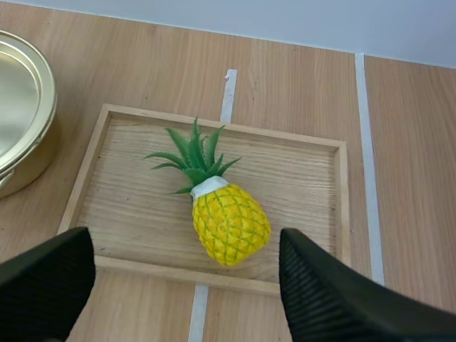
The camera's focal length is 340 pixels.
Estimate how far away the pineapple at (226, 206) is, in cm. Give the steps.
Physical size ≈ 12.0 cm
Endpoints: (178, 132), (255, 251)
Size in the image = √((255 − 178)² + (251 − 132)²) = 142 px
Depth = focal length × physical size ÷ size in the image = 340 × 12.0 ÷ 142 = 28.7 cm
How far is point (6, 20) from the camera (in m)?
0.42
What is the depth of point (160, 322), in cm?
28.8
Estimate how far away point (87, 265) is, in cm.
11.2
